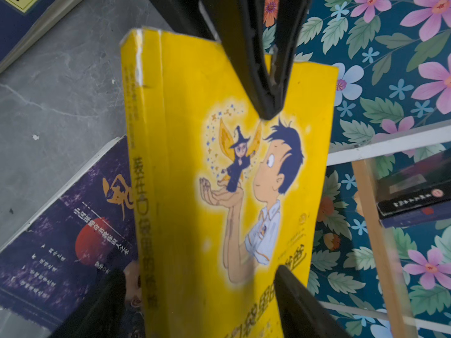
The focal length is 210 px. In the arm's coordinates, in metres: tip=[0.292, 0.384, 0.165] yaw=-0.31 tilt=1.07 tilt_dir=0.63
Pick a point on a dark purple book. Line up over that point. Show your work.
Dark purple book: pixel (76, 241)
Where the gripper would land: (195, 276)
Gap right in the image ≈ -0.006 m
Gap up in the image ≈ 0.010 m
Image right, in the arm's axes = (cos(yaw), sin(yaw)) = (cos(-0.31), sin(-0.31)) = (0.952, -0.305)
Image up, in the arm's axes = (-sin(yaw), cos(yaw)) = (0.305, 0.952)
Move = gap right × image right + gap up × image up = -0.006 × (0.952, -0.305) + 0.010 × (0.305, 0.952) = (-0.003, 0.011) m
Goal = tip + move = (0.292, 0.384) + (-0.003, 0.011) = (0.289, 0.395) m
Length of the move = √((-0.003)² + 0.011²) = 0.011 m
Already lined up (within 0.02 m)? 0.011 < 0.02, so yes
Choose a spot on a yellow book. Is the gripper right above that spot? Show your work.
Yellow book: pixel (228, 172)
Where the gripper would land: (195, 276)
Gap right in the image ≈ 0.004 m
Gap up in the image ≈ 0.042 m
Image right, in the arm's axes = (cos(yaw), sin(yaw)) = (cos(-0.31), sin(-0.31)) = (0.952, -0.305)
Image up, in the arm's axes = (-sin(yaw), cos(yaw)) = (0.305, 0.952)
Move = gap right × image right + gap up × image up = 0.004 × (0.952, -0.305) + 0.042 × (0.305, 0.952) = (0.017, 0.039) m
Goal = tip + move = (0.292, 0.384) + (0.017, 0.039) = (0.309, 0.423) m
Length of the move = √(0.017² + 0.039²) = 0.043 m
Lined up (within 0.02 m)? 0.043 ≥ 0.02, so no
